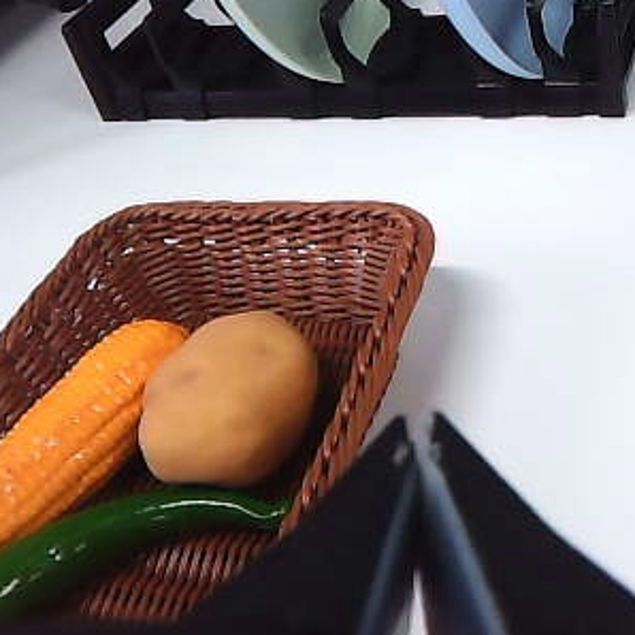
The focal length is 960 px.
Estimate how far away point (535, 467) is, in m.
0.412
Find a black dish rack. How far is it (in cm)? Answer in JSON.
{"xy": [446, 84], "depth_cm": 63.9}
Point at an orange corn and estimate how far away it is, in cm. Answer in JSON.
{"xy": [64, 437], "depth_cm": 39.7}
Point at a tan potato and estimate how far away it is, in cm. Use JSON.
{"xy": [229, 397], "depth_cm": 38.0}
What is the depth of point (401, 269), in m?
0.427
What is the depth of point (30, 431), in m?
0.398
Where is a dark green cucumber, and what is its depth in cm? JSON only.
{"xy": [73, 557], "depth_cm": 36.5}
